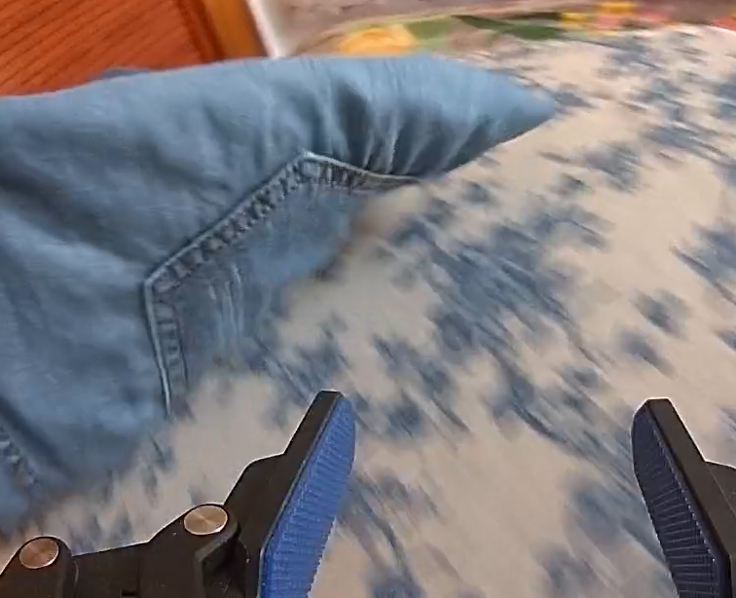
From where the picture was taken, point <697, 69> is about 0.305 metres away.
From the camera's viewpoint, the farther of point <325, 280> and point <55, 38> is point <55, 38>.
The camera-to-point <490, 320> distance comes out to 0.231 metres.
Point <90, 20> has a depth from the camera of 1.061 metres.
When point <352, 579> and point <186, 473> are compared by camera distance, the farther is point <186, 473>.
